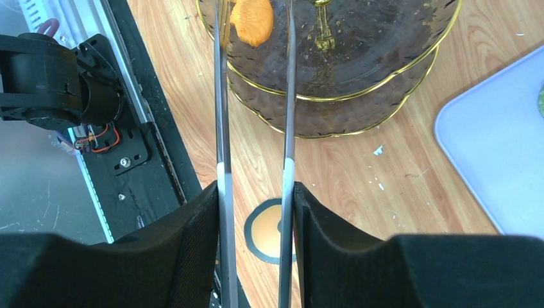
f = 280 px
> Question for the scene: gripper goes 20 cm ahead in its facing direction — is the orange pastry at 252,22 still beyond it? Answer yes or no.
no
